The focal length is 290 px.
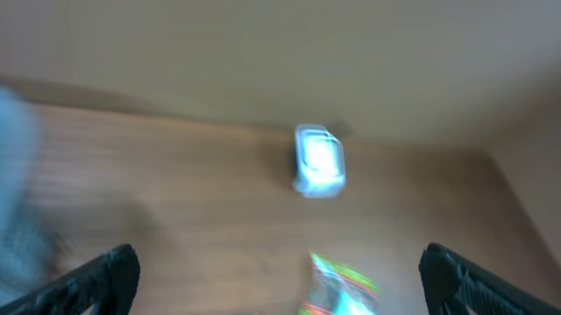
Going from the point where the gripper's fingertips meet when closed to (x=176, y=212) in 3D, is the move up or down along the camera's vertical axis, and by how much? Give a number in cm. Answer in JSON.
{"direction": "down", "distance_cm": 6.4}

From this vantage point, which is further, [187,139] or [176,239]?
[187,139]

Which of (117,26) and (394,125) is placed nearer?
(117,26)

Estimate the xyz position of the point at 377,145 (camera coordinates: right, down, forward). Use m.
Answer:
(0.271, -0.036, 0.798)

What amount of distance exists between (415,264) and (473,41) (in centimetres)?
48.2

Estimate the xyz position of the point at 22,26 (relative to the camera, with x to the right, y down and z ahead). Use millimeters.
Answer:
(-370, -189, 404)

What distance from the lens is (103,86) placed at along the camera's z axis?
0.52 meters

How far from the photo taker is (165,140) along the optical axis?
1.891 ft

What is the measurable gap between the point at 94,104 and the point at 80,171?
14.9 centimetres

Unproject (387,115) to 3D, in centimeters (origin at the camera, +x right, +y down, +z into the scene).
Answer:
(27.7, -11.2, 73.4)

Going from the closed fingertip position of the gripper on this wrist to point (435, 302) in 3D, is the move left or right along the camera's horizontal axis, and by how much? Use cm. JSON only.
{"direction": "right", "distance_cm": 4.9}

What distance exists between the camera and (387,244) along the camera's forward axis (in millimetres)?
638

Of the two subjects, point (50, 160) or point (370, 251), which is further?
point (370, 251)

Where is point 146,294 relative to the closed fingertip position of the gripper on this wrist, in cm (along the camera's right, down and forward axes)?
(-20.5, 17.6, 33.8)

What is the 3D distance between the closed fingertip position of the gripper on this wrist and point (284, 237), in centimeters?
48.1

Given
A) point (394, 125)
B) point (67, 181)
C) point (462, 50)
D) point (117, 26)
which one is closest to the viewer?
point (117, 26)

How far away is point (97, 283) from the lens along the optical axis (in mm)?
75

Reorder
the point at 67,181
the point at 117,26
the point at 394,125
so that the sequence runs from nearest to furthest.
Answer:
the point at 117,26
the point at 67,181
the point at 394,125

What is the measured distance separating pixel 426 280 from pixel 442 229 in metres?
0.74

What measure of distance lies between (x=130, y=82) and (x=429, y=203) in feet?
2.49

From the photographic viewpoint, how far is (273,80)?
57.0 cm

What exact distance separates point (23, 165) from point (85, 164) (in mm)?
87

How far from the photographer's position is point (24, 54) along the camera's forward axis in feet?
1.45

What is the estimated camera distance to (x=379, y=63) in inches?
22.24

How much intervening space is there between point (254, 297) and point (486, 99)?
2.427 ft

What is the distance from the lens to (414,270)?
2.061 ft

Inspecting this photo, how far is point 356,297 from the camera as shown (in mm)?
536
